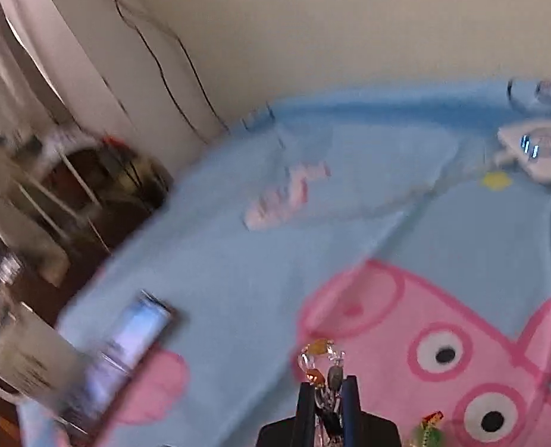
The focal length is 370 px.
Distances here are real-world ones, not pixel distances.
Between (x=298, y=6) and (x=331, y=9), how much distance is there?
0.169ft

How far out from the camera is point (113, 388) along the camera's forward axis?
0.271 meters

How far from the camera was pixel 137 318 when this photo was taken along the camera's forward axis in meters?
0.329

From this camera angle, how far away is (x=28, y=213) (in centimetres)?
61.5

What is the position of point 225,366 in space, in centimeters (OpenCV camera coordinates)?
(-3.6, 9.4, 23.2)

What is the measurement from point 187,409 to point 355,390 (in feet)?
0.530

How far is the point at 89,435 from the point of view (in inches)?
9.63

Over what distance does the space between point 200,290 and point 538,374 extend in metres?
0.273

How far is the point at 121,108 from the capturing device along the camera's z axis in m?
0.641

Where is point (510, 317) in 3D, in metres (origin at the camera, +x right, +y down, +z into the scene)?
(0.120, 0.044, 0.155)

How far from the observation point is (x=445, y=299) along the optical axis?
0.186 m

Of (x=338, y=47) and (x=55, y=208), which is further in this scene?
(x=55, y=208)

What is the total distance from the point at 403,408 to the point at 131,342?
0.250m

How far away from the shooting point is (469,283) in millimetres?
186

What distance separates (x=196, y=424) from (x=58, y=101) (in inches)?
39.61

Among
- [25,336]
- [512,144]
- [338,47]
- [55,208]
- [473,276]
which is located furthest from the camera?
[55,208]

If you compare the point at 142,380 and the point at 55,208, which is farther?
the point at 55,208

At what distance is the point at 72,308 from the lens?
1.578 ft

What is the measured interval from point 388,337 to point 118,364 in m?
0.241

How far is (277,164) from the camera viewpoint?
0.461 m

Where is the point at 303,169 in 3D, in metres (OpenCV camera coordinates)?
(0.031, -0.062, 0.416)

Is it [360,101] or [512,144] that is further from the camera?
[360,101]

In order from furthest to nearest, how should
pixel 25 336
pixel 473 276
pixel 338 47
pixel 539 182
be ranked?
pixel 338 47 → pixel 25 336 → pixel 539 182 → pixel 473 276
